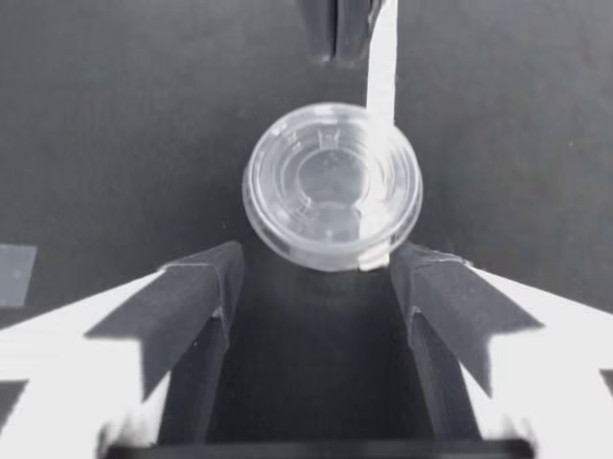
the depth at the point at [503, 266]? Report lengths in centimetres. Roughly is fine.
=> 18 cm
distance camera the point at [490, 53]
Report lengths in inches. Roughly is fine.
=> 8 in
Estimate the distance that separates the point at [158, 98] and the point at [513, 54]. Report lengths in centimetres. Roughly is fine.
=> 12 cm
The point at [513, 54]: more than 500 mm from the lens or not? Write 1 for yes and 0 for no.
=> 0
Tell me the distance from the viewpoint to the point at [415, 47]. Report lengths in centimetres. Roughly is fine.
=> 21 cm
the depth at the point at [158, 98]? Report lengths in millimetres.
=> 196 mm
